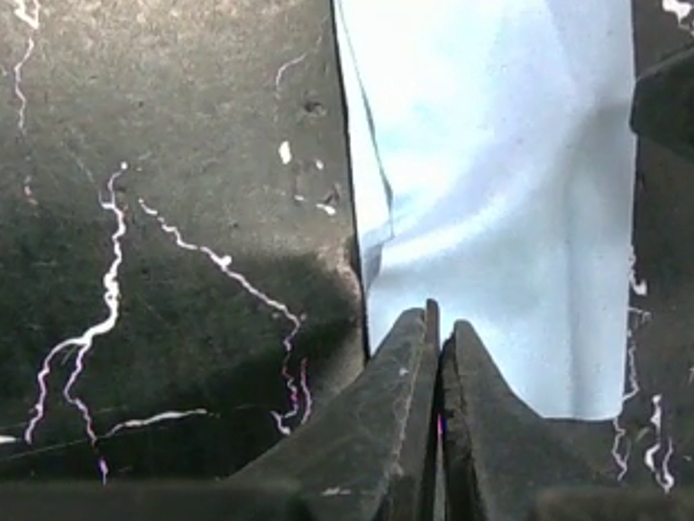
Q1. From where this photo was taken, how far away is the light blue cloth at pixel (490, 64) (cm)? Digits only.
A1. 17.4

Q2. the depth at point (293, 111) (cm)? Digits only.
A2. 16.3

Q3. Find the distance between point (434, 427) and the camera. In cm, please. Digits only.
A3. 12.2

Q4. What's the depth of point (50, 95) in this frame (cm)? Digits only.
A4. 14.9

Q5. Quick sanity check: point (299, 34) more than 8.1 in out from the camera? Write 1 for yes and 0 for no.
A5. 0

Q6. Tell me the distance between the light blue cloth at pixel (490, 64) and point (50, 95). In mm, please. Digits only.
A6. 82

